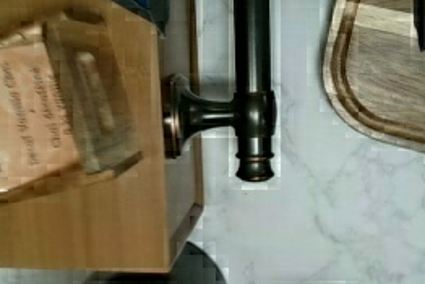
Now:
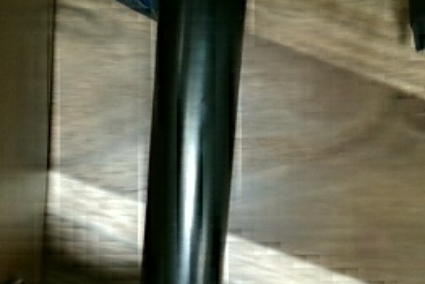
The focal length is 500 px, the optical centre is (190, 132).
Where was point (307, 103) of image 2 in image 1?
out of view
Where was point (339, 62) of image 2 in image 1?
out of view
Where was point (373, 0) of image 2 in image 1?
out of view
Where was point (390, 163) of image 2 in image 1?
out of view
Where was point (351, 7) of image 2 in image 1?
out of view
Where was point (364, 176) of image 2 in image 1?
out of view
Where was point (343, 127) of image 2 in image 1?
out of view
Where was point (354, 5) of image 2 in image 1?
out of view
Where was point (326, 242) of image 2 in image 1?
out of view
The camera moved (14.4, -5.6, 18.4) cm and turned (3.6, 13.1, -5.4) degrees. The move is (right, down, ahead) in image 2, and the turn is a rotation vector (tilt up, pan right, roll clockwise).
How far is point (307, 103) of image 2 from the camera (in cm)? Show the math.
Match in image 1: out of view, so can't triangulate
Estimated depth ≈ 19.1 cm
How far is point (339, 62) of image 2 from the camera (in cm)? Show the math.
Match in image 1: out of view, so can't triangulate
Estimated depth ≈ 19.0 cm
